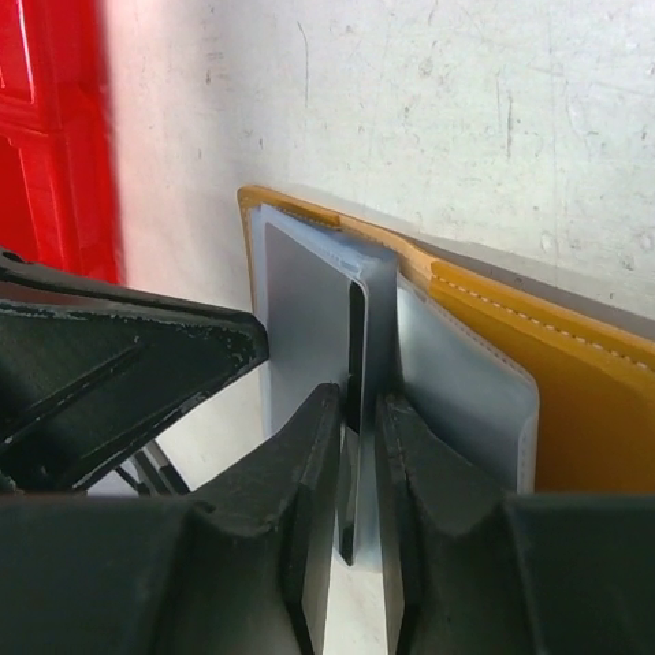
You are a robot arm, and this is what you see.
> Range to the card holder @ (598, 394)?
[A] 4.8 cm [B] 21.8 cm [C] 46.7 cm [D] 10.2 cm
D
> Based on this wrist cam shot, is the card holder @ (598, 394) left of where the TCP is now?
[A] No [B] Yes
A
> Determine how far the end effector tips are from the credit cards @ (300, 313).
[A] 6.9 cm [B] 0.8 cm [C] 3.3 cm [D] 1.6 cm
C
